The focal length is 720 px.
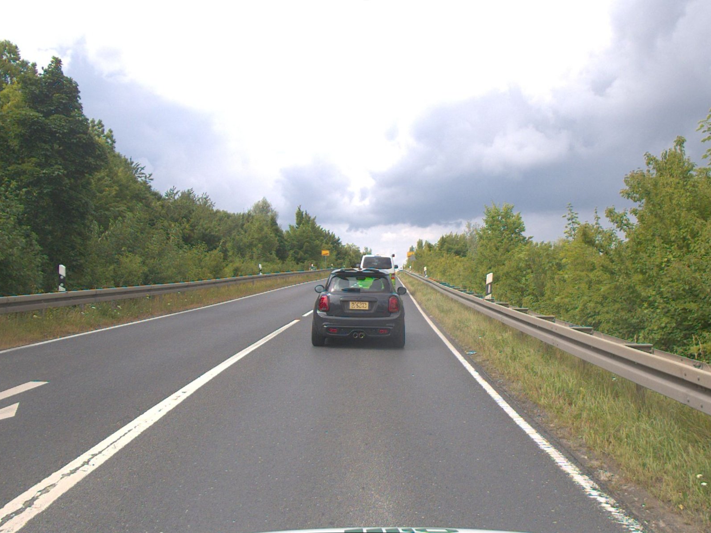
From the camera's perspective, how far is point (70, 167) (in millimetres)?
20581

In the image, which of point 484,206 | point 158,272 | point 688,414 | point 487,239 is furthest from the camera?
point 484,206

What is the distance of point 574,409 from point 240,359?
18.4 feet

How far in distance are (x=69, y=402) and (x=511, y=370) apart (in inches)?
232

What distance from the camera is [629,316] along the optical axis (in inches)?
432

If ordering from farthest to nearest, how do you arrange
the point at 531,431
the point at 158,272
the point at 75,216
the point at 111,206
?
the point at 111,206, the point at 158,272, the point at 75,216, the point at 531,431

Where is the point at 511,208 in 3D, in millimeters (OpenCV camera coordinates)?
(7363, -2596, 33817)

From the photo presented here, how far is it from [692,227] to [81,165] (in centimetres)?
1661

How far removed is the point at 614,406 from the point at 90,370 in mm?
6838

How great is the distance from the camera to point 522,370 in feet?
32.0

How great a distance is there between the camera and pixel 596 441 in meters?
6.23

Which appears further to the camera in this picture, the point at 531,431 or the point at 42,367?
the point at 42,367

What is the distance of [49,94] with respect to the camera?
2073 cm

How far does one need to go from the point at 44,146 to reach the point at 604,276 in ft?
49.9

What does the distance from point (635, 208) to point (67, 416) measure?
9.38 metres

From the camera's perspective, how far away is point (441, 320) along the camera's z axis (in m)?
20.3

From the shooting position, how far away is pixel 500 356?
1143 centimetres

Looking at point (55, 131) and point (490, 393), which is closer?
point (490, 393)

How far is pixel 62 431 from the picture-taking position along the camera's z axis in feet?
21.1

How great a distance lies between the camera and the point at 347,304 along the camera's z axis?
12.7 metres

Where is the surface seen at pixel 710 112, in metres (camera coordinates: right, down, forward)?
(6.04, -2.49, 12.11)

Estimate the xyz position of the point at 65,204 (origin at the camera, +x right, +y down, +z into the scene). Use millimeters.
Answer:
(-8205, -1674, 20356)

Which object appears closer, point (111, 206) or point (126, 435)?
point (126, 435)
